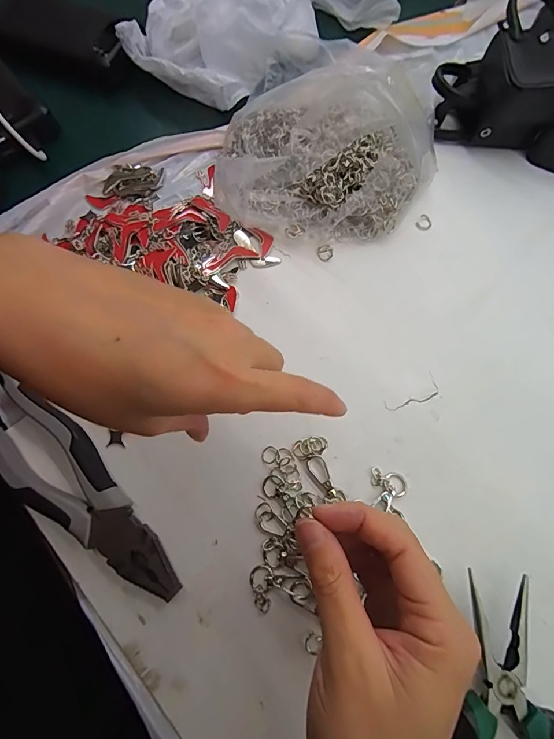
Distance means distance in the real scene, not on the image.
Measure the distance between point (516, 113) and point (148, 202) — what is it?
1.023 feet

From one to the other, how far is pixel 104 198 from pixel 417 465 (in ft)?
1.126

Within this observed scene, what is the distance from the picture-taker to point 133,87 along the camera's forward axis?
0.388 meters

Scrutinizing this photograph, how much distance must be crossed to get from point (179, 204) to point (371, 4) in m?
0.279

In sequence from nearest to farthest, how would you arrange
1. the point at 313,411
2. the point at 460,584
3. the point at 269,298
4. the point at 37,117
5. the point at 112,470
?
the point at 313,411, the point at 460,584, the point at 112,470, the point at 269,298, the point at 37,117

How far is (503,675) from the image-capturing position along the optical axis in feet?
0.704

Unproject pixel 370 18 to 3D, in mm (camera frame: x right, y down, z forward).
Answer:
(94, -349, 374)

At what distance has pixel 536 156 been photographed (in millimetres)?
331

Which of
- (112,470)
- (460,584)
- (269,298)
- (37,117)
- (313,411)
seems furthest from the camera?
(37,117)

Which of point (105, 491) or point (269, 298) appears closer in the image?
point (105, 491)

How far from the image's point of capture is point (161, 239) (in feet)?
1.054

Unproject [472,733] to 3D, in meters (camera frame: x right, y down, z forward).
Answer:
(0.104, 0.193, 0.205)

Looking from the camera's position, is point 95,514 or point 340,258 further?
point 340,258

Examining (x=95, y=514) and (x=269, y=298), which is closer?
(x=95, y=514)

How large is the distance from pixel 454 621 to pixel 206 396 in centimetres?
13.4

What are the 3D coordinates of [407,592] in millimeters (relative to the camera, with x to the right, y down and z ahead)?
(55, 93, 161)

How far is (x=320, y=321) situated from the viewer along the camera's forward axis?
30.2 centimetres

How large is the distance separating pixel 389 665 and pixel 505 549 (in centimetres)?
14.2

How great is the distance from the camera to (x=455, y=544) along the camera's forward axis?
0.814ft

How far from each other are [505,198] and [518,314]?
0.113 meters

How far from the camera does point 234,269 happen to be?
1.031 feet

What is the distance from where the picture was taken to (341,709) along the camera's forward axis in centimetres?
14.6

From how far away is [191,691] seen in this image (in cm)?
23.1
